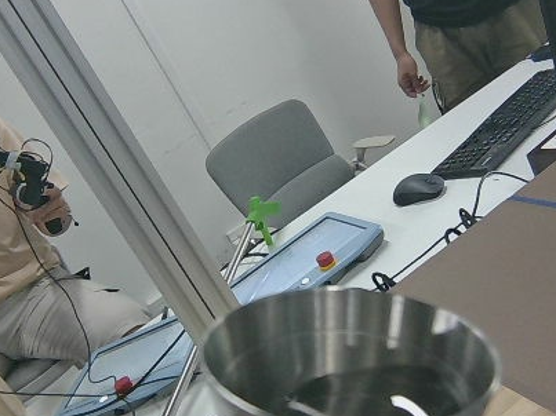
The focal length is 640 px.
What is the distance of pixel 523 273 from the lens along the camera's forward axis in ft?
2.184

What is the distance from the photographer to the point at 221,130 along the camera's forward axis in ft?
8.878

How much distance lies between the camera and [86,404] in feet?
3.609

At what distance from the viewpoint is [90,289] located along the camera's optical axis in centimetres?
154.5

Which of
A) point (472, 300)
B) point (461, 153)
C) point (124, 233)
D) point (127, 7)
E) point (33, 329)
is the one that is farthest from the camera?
point (127, 7)

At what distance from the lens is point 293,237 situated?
4.222 feet

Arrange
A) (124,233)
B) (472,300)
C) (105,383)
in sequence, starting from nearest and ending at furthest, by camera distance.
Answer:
(124,233), (472,300), (105,383)

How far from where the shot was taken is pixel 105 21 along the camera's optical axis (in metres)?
2.478

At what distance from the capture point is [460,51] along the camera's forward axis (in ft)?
6.113

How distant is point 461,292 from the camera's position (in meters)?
0.692

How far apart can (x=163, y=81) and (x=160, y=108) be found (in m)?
0.105

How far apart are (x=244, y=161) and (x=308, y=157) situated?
0.790 feet

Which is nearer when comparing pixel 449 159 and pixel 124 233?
pixel 124 233

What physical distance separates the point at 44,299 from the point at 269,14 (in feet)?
5.472

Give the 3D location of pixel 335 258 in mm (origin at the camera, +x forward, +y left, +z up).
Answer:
(1105, -100, -87)

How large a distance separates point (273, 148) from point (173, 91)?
669 millimetres

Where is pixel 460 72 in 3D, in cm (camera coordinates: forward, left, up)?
(189.3, -53.8, 40.2)

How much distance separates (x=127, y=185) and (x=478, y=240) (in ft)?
1.377

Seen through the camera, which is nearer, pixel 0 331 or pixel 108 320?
pixel 108 320

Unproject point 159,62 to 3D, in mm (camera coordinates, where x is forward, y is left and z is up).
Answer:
(2573, 475, 583)

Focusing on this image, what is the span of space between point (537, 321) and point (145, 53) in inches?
87.58

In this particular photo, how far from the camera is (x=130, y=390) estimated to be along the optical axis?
3.443 ft

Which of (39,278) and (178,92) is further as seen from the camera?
(178,92)
